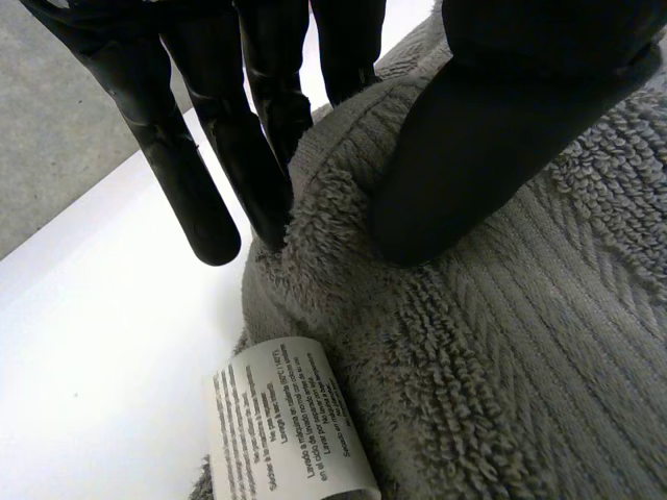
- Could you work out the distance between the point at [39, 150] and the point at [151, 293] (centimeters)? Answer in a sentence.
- The real-world distance between the point at [39, 150] and the point at [151, 293] is approximately 33.2 centimetres.
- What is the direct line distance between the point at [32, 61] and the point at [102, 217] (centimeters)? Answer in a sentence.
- The real-world distance between the point at [32, 61] and the point at [102, 217] is approximately 20.7 centimetres.
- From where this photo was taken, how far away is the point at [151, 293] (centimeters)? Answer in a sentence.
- The depth of the point at [151, 293] is 32.1 centimetres.
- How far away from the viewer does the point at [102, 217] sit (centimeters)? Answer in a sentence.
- By my estimate, the point at [102, 217] is 46.2 centimetres from the camera.
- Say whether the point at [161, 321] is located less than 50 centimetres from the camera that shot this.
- Yep.
